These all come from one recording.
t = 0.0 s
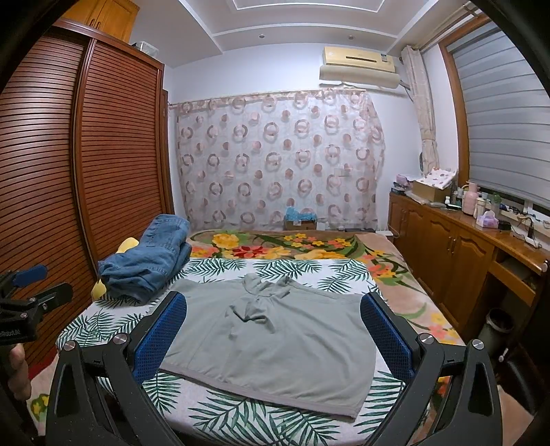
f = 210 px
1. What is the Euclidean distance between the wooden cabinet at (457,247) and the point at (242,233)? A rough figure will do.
1.6 m
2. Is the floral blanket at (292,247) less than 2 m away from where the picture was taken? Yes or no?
Yes
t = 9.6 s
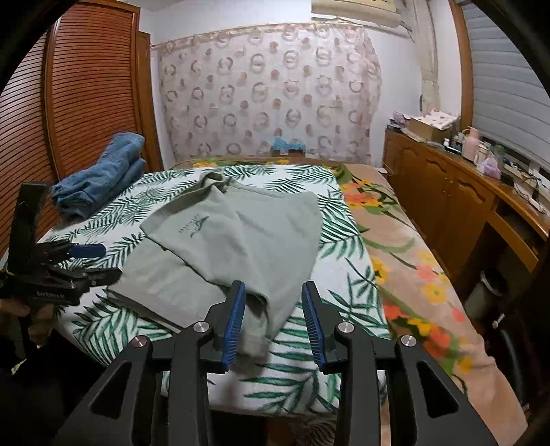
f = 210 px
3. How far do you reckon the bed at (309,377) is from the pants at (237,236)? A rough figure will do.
0.2 m
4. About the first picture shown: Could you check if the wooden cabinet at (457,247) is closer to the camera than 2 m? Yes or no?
Yes
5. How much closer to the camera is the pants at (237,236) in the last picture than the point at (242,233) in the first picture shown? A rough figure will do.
1.4 m
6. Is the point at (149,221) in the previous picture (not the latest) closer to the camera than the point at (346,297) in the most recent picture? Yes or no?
No
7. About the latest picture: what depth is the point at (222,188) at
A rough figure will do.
0.4 m
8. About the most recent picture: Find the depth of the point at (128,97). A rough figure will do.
0.9 m
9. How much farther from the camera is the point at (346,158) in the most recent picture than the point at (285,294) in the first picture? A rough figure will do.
1.7 m
